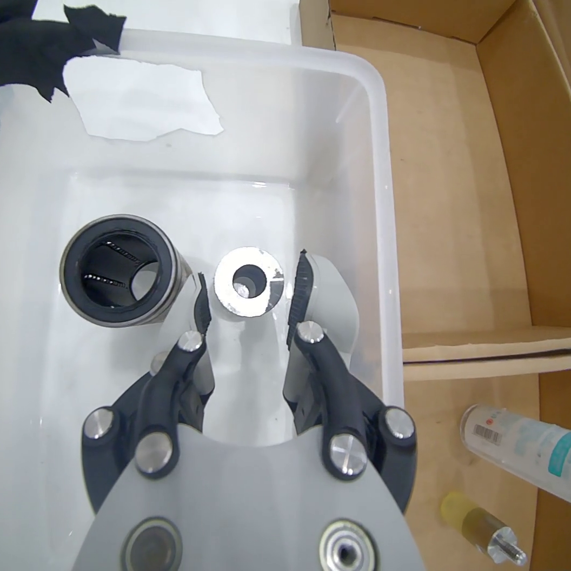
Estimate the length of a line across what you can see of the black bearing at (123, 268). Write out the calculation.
True size ~ 5.0 cm
Endpoints: (92, 322), (150, 222)
Size in pixels = sqrt((150 - 92)**2 + (322 - 222)**2) = 116 px
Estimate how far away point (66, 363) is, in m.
0.167
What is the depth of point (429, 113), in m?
0.233
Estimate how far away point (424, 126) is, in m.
0.230
